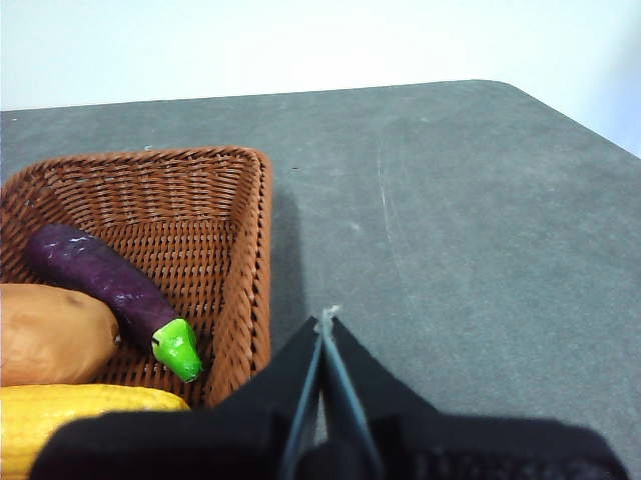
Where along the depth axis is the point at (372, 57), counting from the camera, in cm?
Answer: About 69.6 cm.
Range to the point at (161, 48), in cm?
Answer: Maybe 64.8 cm.
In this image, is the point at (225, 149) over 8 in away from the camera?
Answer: Yes
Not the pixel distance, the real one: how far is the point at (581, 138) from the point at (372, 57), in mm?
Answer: About 324 mm apart.
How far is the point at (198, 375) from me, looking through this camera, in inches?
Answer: Roughly 9.4 in.
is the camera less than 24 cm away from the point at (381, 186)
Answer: No
